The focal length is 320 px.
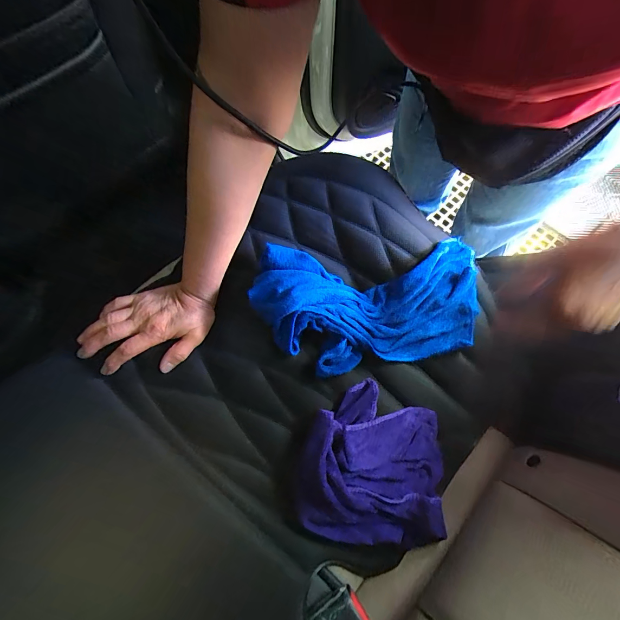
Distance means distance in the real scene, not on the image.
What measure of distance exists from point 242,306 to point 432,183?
0.560 meters

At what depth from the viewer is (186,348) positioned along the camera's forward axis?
39.2 centimetres

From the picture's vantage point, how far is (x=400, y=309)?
1.454ft

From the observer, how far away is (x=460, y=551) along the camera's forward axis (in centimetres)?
36.5

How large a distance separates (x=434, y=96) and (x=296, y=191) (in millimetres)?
227

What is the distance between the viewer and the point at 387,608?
37.1 cm

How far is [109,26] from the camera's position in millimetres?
515

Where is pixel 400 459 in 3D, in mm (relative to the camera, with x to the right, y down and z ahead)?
(111, 184, 395)

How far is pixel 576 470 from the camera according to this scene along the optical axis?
1.252 feet

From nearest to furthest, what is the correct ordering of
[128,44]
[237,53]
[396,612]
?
[237,53]
[396,612]
[128,44]

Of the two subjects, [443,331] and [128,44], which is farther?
[128,44]

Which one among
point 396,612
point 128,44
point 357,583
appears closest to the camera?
point 396,612

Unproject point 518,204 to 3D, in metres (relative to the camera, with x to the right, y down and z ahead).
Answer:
(0.384, -0.195, 0.591)

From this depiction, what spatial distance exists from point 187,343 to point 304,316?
14.7 centimetres

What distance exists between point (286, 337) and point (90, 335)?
9.13 inches

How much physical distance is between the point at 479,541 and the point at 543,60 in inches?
17.53

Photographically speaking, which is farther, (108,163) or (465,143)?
(108,163)

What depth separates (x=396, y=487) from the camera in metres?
0.390

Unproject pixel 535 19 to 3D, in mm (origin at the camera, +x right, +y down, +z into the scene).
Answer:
(133, -172, 190)

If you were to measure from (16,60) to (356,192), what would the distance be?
0.524m

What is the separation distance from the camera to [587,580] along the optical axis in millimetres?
273

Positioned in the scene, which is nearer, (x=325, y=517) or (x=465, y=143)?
(x=325, y=517)

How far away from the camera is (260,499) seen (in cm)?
40.6
